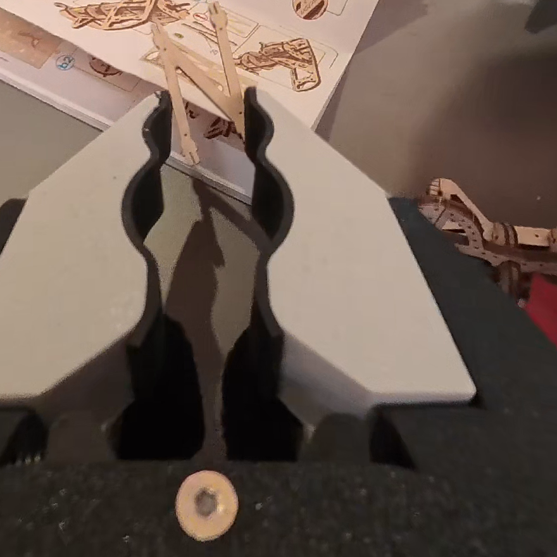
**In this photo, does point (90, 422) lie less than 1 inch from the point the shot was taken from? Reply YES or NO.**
NO

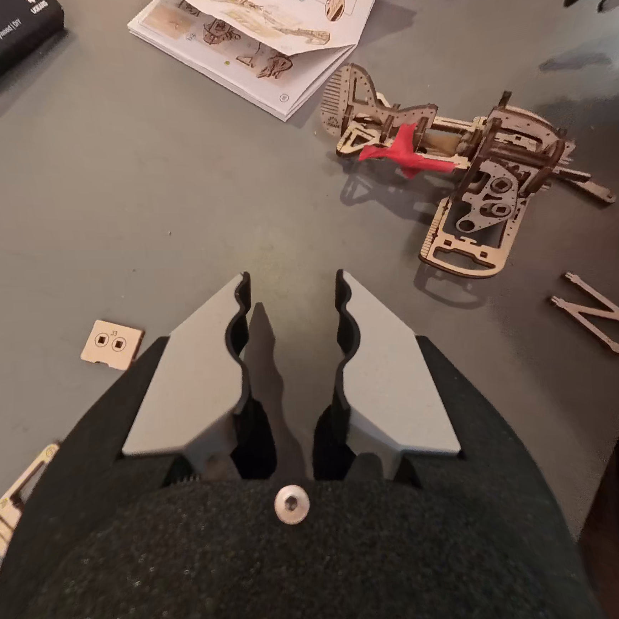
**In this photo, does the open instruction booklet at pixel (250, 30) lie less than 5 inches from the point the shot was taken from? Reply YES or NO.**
NO

